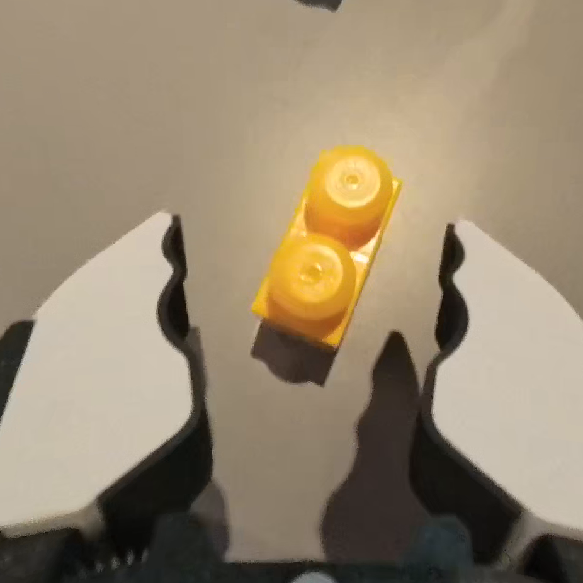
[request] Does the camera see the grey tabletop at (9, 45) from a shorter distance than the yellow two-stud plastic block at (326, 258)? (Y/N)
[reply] N
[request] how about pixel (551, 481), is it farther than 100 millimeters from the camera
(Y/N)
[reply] N
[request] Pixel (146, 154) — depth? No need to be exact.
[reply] 22 centimeters
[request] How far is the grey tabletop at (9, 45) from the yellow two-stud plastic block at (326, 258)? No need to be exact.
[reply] 19 centimeters
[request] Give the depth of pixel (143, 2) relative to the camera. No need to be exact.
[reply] 24 centimeters
